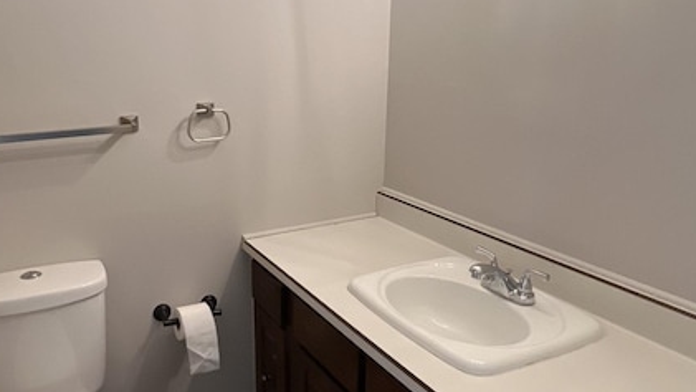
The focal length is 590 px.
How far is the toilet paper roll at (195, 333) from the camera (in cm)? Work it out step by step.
Endpoints: (192, 304), (206, 373)
Actual size ≈ 23.5 cm
Size in pixels = sqrt((206 - 192)^2 + (373 - 304)^2) = 70 px
Depth = focal length * actual size / size in pixels = 590 * 23.5 / 70 = 198.1 cm
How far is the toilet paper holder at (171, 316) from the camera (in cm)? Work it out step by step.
Endpoints: (152, 319), (221, 307)
Actual size ≈ 23.4 cm
Size in pixels = sqrt((221 - 152)^2 + (319 - 307)^2) = 70 px
Depth = focal length * actual size / size in pixels = 590 * 23.4 / 70 = 197.2 cm
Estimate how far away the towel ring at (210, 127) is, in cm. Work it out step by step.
Endpoints: (184, 125), (231, 125)
Actual size ≈ 15.4 cm
Size in pixels = 231 - 184 = 47 px
Depth = focal length * actual size / size in pixels = 590 * 15.4 / 47 = 193.3 cm
